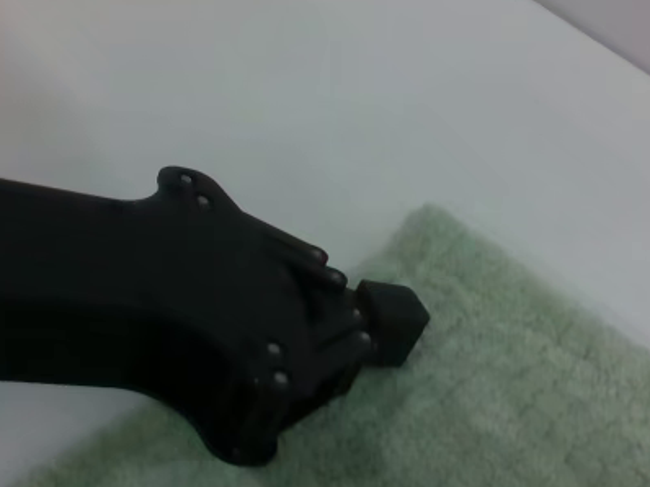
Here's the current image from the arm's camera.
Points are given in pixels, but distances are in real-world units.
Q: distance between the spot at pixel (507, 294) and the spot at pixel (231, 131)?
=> 12.8 cm
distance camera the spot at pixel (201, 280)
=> 23.7 cm
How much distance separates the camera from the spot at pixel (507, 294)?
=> 29.9 cm
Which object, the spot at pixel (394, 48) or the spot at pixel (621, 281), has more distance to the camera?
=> the spot at pixel (394, 48)
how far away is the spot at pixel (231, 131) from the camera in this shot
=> 37.0 cm
